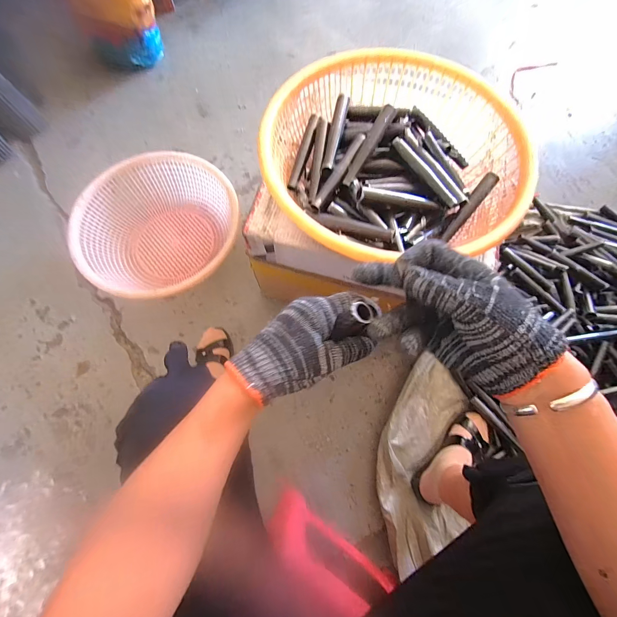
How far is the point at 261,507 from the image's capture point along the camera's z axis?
0.637 metres

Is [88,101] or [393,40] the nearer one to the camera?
[88,101]

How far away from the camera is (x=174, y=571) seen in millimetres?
208

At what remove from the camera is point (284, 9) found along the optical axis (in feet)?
3.730

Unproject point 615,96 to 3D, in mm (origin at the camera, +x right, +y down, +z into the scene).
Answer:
(1051, -727, 1023)

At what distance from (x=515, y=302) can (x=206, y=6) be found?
1.603 m

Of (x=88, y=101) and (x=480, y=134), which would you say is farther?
(x=88, y=101)

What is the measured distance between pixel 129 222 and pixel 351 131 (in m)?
0.663

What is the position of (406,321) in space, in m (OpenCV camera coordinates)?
(0.084, 0.011, 0.255)

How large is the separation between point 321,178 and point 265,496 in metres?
0.649

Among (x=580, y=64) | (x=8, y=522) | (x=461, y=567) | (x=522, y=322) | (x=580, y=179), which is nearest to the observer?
(x=522, y=322)

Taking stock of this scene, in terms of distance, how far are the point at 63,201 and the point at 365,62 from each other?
91.1 cm

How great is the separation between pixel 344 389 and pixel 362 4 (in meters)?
1.452

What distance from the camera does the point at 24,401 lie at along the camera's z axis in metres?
0.711

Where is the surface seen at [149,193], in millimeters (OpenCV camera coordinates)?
(-443, -321, 834)

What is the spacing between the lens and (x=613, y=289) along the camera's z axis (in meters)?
0.764

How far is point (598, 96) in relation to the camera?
102.8 centimetres

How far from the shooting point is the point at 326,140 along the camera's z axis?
1.649 ft

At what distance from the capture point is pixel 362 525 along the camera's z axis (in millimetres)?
646

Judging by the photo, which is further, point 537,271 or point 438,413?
point 537,271

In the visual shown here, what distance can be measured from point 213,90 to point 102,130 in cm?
38.8

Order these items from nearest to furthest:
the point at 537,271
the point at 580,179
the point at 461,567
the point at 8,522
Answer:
the point at 461,567 < the point at 8,522 < the point at 537,271 < the point at 580,179

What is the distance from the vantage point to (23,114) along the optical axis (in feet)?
3.008
